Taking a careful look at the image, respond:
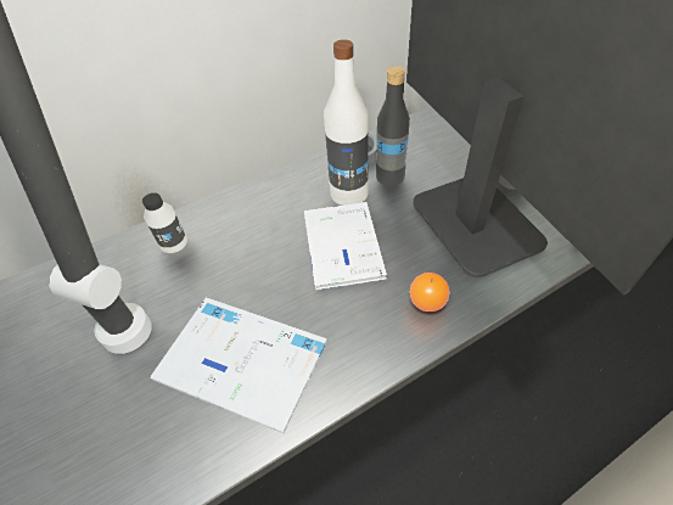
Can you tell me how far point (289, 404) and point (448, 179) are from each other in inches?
21.64

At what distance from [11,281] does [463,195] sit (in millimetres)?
808

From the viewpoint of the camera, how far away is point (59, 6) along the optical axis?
0.78 meters

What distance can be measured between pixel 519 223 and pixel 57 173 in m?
0.72

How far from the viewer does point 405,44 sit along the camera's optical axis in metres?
1.21

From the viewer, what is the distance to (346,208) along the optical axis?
867 mm

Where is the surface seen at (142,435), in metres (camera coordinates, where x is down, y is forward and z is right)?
(0.250, 0.628, -0.265)

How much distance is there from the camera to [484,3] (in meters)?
0.62

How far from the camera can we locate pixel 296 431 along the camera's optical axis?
61.9 cm

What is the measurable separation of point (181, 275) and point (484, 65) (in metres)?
0.60

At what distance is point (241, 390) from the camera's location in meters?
0.65

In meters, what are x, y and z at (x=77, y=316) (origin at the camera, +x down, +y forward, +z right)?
(0.106, 0.757, -0.425)

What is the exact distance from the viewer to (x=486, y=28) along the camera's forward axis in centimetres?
63.6

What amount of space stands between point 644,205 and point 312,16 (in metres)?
0.81

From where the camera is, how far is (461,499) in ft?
3.98

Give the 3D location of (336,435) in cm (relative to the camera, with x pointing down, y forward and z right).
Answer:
(54.1, 134.0, 0.1)

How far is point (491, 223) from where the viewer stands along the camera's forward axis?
827 mm

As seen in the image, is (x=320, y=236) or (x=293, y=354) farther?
(x=320, y=236)

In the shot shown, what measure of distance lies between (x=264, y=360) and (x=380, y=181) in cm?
43.8
